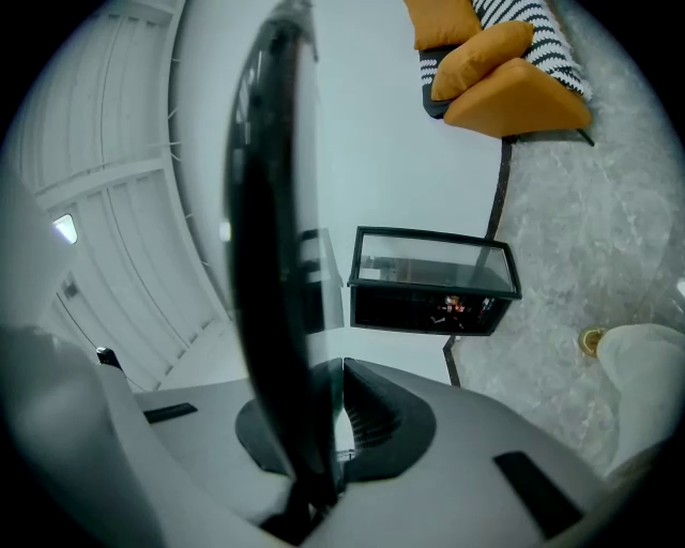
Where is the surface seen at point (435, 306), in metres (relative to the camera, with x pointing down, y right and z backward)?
(0.229, 0.686, -1.112)

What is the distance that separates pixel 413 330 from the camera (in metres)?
0.98

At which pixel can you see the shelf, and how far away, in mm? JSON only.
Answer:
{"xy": [432, 310], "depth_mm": 1084}

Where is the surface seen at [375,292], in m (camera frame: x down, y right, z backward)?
(0.130, 0.246, -1.247)

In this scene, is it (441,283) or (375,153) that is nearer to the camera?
(375,153)

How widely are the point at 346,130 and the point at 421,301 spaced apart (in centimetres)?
129.8

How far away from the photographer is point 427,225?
39.85 inches

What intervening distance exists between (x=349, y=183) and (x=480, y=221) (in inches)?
37.22

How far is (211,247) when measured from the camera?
1423 millimetres

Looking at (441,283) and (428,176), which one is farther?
(441,283)

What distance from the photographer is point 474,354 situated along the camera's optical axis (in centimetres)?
104.3

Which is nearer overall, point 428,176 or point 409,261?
point 428,176

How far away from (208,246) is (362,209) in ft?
5.34

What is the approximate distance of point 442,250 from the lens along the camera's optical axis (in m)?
1.02

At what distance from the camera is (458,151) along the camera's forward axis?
2.347 ft

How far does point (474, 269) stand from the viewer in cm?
102.4

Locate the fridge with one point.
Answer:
(435,284)

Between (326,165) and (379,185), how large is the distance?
35.8cm

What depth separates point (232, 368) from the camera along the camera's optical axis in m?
1.38
